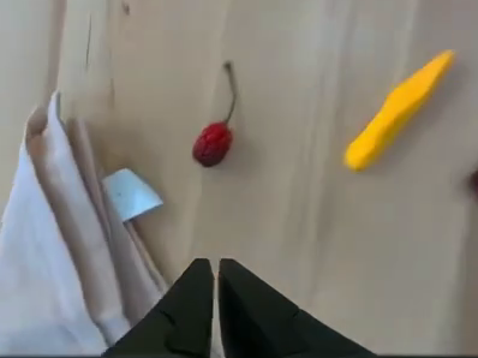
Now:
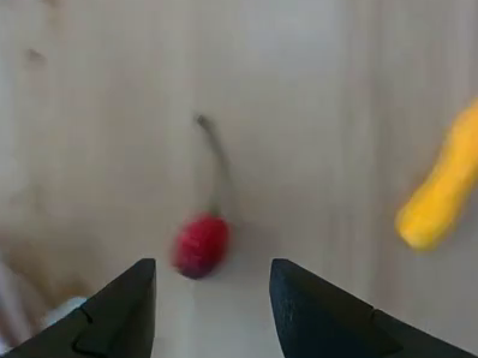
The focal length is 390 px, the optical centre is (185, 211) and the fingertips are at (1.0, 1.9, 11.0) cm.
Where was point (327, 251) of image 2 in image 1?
[295, 163]
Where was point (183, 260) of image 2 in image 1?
[200, 153]
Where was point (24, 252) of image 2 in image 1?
[96, 133]
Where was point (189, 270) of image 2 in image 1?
[203, 161]
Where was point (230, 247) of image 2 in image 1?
[232, 148]
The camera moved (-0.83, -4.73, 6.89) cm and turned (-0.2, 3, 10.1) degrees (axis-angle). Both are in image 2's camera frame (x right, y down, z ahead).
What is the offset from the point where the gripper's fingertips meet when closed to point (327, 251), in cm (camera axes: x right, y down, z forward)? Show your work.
Match in image 1: (295, 163)
Lens distortion: small
Corrected for the turn = (295, 163) rotated by (0.2, -3, -10.1) degrees = (263, 146)
Disparity in y = 146 − 251 = -105 px
Pixels from centre = 146 − 211 = -65 px
Depth = (focal length × move down − pixels from centre × move ahead) ÷ disparity = (390 × (-4.73) − (-65) × 6.89) ÷ (-105) = (-1844.7 − (-447.85)) ÷ (-105) = -1396.85 ÷ (-105) = 13.3 cm
Right of the camera = (x − centre x) × depth ÷ focal length = (327 − 185) × 13.3 ÷ 390 = 4.8 cm
Down from the camera = (y − centre y) × depth ÷ focal length = (251 − 211) × 13.3 ÷ 390 = 1.4 cm
From the fingertips = (right, down, depth) − fingertips = (4.8, 1.4, 13.3) − (1.0, 1.9, 11.0) = (3.8, -0.5, 2.3) cm
Between the fingers? no
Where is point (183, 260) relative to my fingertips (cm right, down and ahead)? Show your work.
Match in image 1: (200, 153)
Lens distortion: small
Corrected for the turn = (200, 153) rotated by (0.2, -3, -10.1) degrees = (169, 152)
Disparity in y = 152 − 260 = -108 px
Pixels from centre = 152 − 211 = -59 px
Depth = (focal length × move down − pixels from centre × move ahead) ÷ disparity = (390 × (-4.73) − (-59) × 6.89) ÷ (-108) = (-1844.7 − (-406.51)) ÷ (-108) = -1438.19 ÷ (-108) = 13.3 cm
Right of the camera = (x − centre x) × depth ÷ focal length = (183 − 185) × 13.3 ÷ 390 = -0.1 cm
Down from the camera = (y − centre y) × depth ÷ focal length = (260 − 211) × 13.3 ÷ 390 = 1.7 cm
From the fingertips = (right, down, depth) − fingertips = (-0.1, 1.7, 13.3) − (1.0, 1.9, 11.0) = (-1.1, -0.2, 2.3) cm
Between the fingers? no
